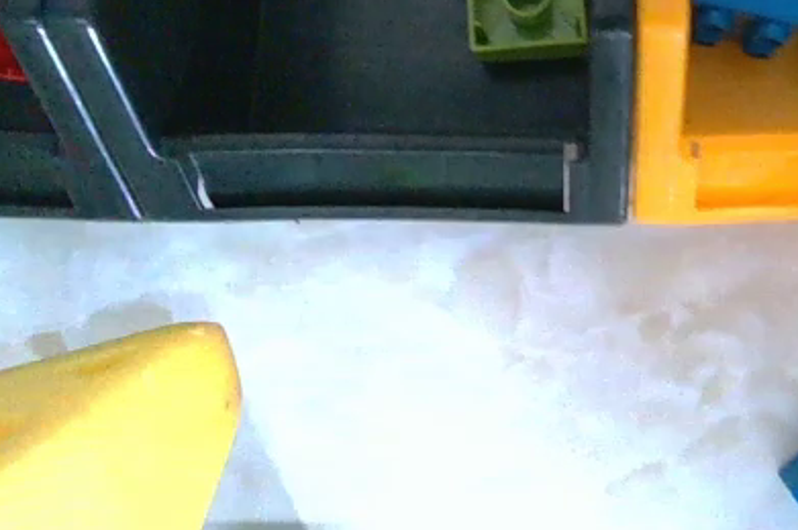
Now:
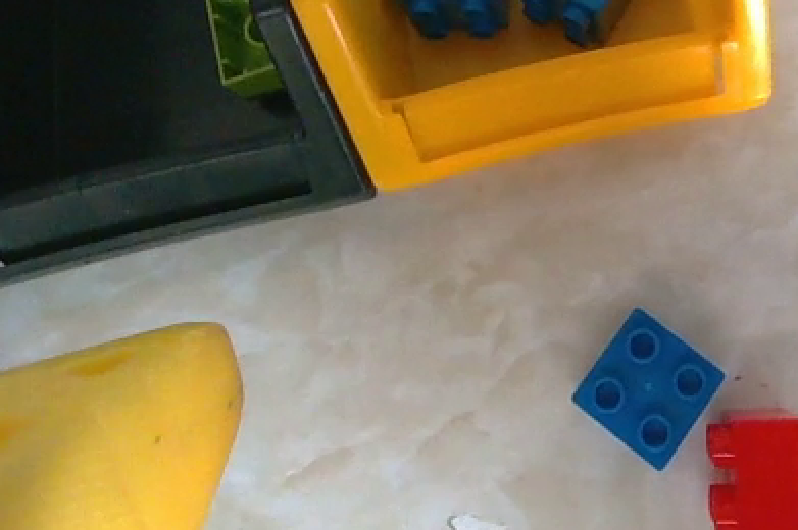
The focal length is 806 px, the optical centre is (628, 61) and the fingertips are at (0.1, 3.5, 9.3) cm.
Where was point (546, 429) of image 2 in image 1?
[739, 500]
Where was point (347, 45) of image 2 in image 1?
[679, 81]
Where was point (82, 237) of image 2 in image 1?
[302, 198]
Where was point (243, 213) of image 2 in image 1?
[481, 213]
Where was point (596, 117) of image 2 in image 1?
out of view
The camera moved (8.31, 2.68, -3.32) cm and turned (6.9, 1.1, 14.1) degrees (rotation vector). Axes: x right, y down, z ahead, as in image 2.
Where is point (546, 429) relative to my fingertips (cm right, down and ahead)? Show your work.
In image 1: (739, 500)
Lens distortion: small
Corrected for the turn = (739, 500) rotated by (-6.9, -1.1, -14.1) degrees = (854, 590)
Disparity in x = 854 - 546 = 308 px
Pixels from centre = 854 - 628 = 226 px
Depth = (focal length · move right - pixels from centre · move ahead) / disparity = (806 · 8.31 - 226 · (-3.32)) / 308 = (6697.86 - (-750.32)) / 308 = 7448.18 / 308 = 24.2 cm
Right of the camera = (x - centre x) · depth / focal length = (546 - 628) · 24.2 / 806 = -2.5 cm
Down from the camera = (y - centre y) · depth / focal length = (429 - 61) · 24.2 / 806 = 11.0 cm
Offset = (right, down, depth) - fingertips = (-2.5, 11.0, 24.2) - (0.1, 3.5, 9.3) = (-2.6, 7.5, 14.9) cm
Between the fingers? no
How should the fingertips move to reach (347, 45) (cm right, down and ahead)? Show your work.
In image 1: (679, 81)
Lens distortion: small
Corrected for the turn = (679, 81) rotated by (-6.9, -1.1, -14.1) degrees = (679, 167)
Disparity in x = 679 - 347 = 332 px
Pixels from centre = 679 - 628 = 51 px
Depth = (focal length · move right - pixels from centre · move ahead) / disparity = (806 · 8.31 - 51 · (-3.32)) / 332 = (6697.86 - (-169.32)) / 332 = 6867.18 / 332 = 20.7 cm
Right of the camera = (x - centre x) · depth / focal length = (347 - 628) · 20.7 / 806 = -7.2 cm
Down from the camera = (y - centre y) · depth / focal length = (45 - 61) · 20.7 / 806 = -0.4 cm
Offset = (right, down, depth) - fingertips = (-7.2, -0.4, 20.7) - (0.1, 3.5, 9.3) = (-7.3, -3.9, 11.4) cm
Between the fingers? no
